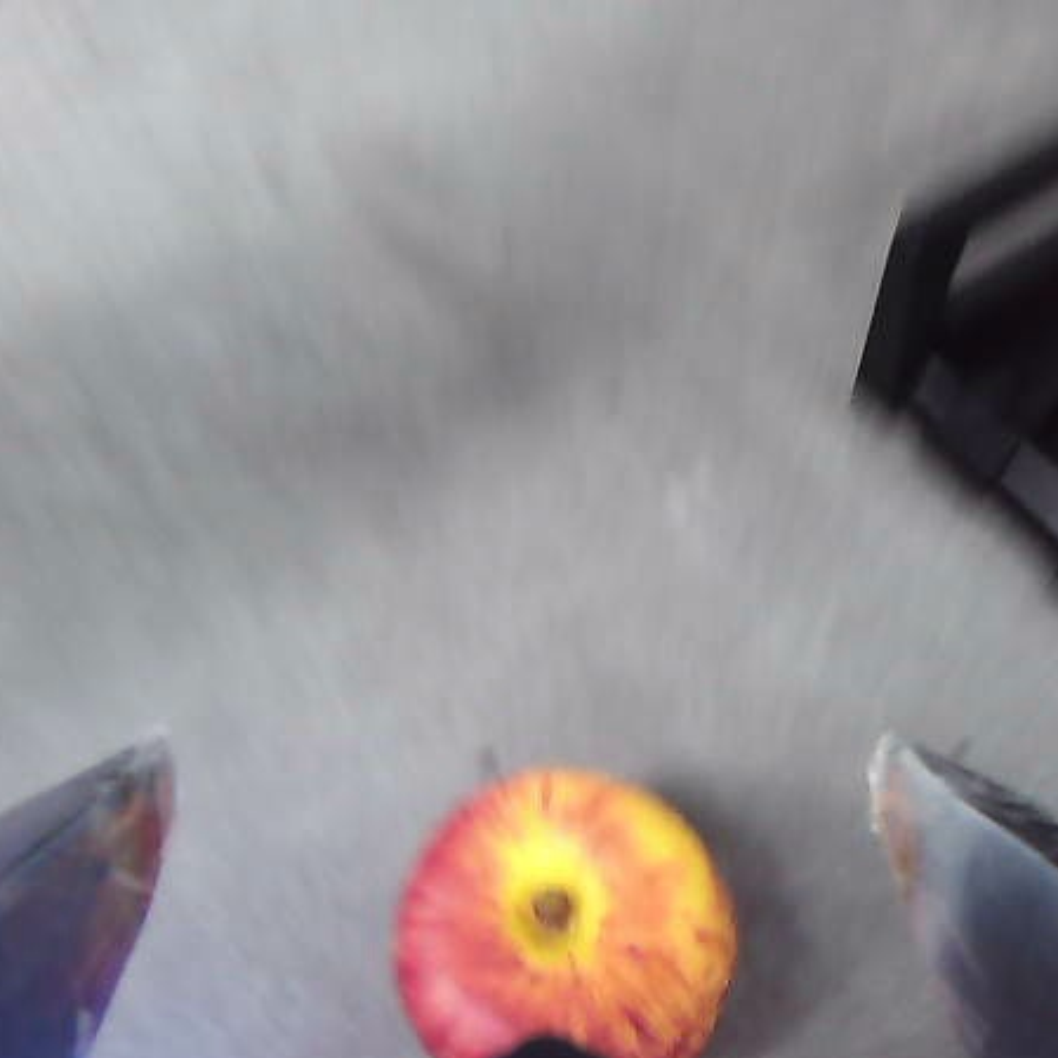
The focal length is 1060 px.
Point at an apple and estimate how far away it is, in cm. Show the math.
Location: (566, 906)
Opposite edges: (402, 908), (733, 955)
Size in the image = √((733 - 402)² + (955 - 908)²) = 334 px
True size ≈ 6.7 cm
Distance from the camera = focal length × true size / size in the image = 1060 × 6.7 / 334 = 21.3 cm
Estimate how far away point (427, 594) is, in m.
0.307
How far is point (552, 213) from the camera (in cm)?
36.5
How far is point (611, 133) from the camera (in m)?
0.379
